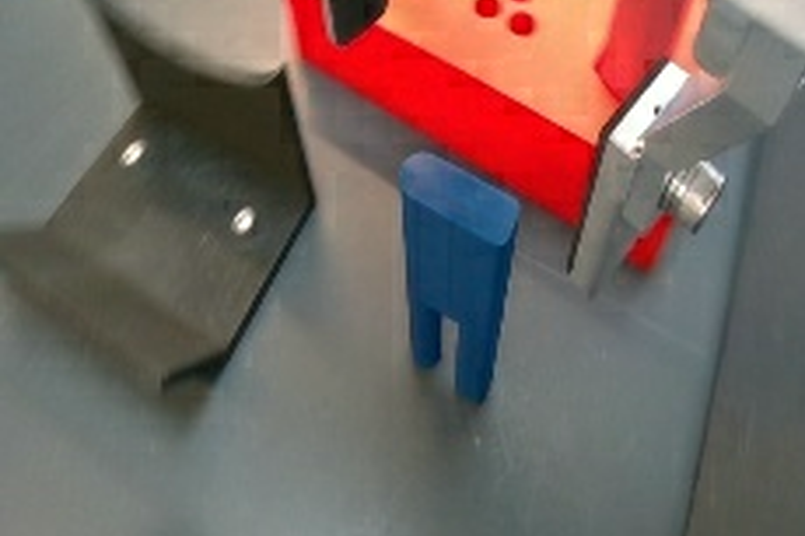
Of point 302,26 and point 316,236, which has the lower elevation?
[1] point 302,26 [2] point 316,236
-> [2]
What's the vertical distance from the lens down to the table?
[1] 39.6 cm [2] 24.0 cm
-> [2]
